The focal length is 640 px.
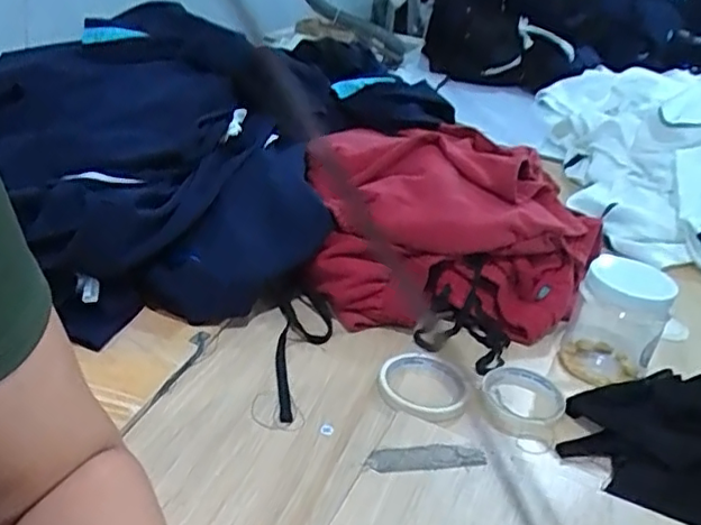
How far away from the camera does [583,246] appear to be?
2.670 ft

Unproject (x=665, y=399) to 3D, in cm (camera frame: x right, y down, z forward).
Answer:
(32.4, 14.1, 65.9)

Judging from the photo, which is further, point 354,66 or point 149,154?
point 354,66

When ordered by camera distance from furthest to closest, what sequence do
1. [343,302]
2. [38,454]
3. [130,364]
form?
[343,302]
[130,364]
[38,454]

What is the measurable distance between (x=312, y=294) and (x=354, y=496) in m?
0.316

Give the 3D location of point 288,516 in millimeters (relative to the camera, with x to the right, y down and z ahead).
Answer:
(-50, 206, 520)

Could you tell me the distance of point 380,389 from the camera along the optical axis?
0.658 metres

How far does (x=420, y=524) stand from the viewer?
1.559 ft

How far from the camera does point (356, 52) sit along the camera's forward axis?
40.07 inches

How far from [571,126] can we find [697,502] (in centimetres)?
96.2

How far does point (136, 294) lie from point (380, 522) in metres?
0.370

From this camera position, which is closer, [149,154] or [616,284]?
[616,284]

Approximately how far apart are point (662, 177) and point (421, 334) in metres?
0.674

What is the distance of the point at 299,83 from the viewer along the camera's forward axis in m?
0.906

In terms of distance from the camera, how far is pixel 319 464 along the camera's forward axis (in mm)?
572

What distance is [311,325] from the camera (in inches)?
29.16

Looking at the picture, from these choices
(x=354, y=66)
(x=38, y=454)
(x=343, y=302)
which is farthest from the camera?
(x=354, y=66)

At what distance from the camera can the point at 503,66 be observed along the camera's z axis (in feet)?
6.227

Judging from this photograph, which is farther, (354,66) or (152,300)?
(354,66)

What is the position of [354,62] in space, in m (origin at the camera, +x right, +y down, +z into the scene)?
(0.006, -0.315, 1.009)

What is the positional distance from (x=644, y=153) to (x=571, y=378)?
25.12 inches

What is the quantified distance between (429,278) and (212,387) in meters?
0.293

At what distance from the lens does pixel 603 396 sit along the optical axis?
0.679 m
